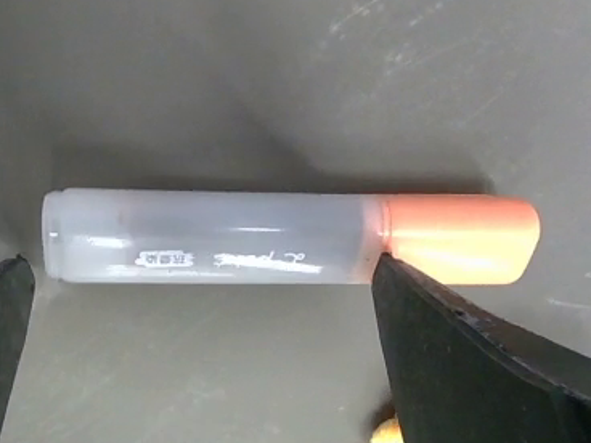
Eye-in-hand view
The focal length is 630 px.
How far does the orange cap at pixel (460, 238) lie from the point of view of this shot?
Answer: 0.159 m.
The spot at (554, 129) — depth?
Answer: 0.167 m.
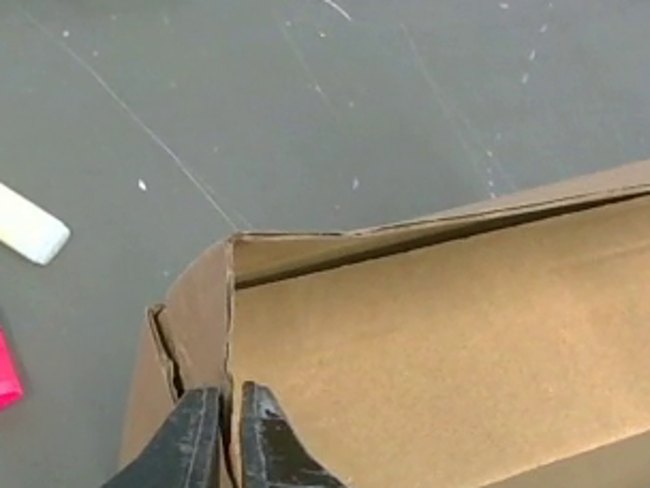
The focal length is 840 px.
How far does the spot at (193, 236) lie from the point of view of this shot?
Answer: 0.408 m.
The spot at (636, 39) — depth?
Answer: 0.575 m.
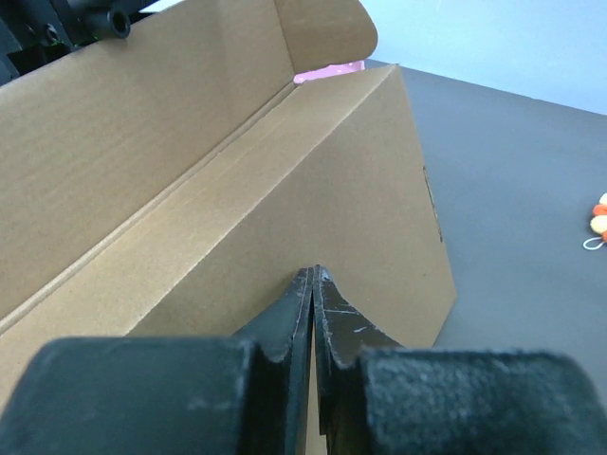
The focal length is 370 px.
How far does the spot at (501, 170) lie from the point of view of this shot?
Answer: 0.393 m.
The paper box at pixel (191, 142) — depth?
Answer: 0.163 m.
